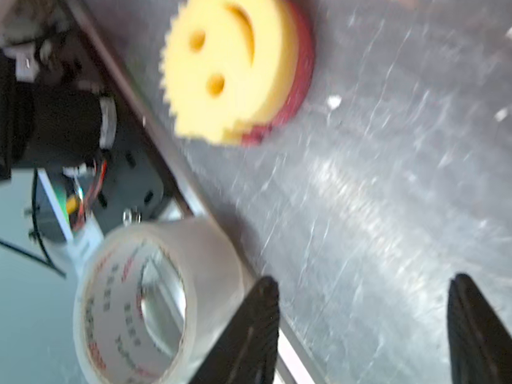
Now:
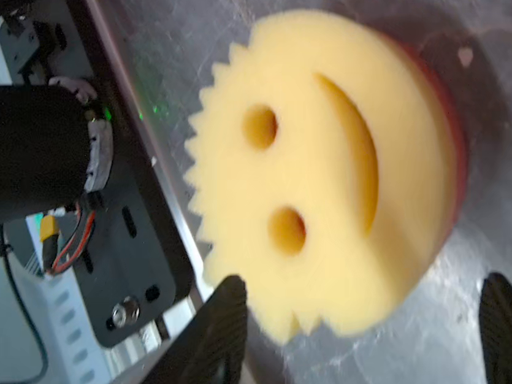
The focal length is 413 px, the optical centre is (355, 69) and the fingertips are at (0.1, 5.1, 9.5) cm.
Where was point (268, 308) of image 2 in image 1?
[210, 128]
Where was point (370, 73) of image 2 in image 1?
out of view
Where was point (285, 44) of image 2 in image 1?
out of view
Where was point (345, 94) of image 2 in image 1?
[236, 8]
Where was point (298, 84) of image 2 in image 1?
[213, 11]
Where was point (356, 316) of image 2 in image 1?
[252, 111]
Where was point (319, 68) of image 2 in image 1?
out of view
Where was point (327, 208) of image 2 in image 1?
[233, 65]
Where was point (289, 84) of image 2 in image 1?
[209, 13]
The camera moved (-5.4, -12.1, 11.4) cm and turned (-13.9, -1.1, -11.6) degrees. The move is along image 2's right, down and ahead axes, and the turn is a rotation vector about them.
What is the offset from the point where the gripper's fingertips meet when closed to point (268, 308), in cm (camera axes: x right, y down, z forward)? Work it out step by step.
Match in image 1: (210, 128)
Lens distortion: small
With the camera's turn undone = (210, 128) rotated by (13.9, 1.1, 11.6) degrees = (220, -2)
Shift in y = -2 − 308 = -310 px
Pixels from centre = -2 − 69 = -71 px
Depth = (focal length × move down − pixels from centre × move ahead) / shift = (413 × (-12.1) − (-71) × 11.4) / (-310) = (-4997.3 − (-809.4)) / (-310) = -4187.9 / (-310) = 13.5 cm
Right of the camera ≈ -2.8 cm
Down from the camera ≈ 7.3 cm
Offset = (right, down, depth) − fingertips = (-2.8, 7.3, 13.5) − (0.1, 5.1, 9.5) = (-2.9, 2.2, 4.0) cm
Would the fingertips close on that exact spot? no
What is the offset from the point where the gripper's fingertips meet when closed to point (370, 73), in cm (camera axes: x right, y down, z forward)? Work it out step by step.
Match in image 1: out of view, so can't triangulate
Depth by eye ≈ 12.9 cm
Right of the camera = (x − centre x) × depth / focal length = (370 − 355) × 12.9 / 413 = 0.5 cm
Down from the camera = (y − centre y) × depth / focal length = (73 − 69) × 12.9 / 413 = 0.1 cm
Offset = (right, down, depth) − fingertips = (0.5, 0.1, 12.9) − (0.1, 5.1, 9.5) = (0.4, -5.0, 3.4) cm
Would the fingertips close on that exact spot? no
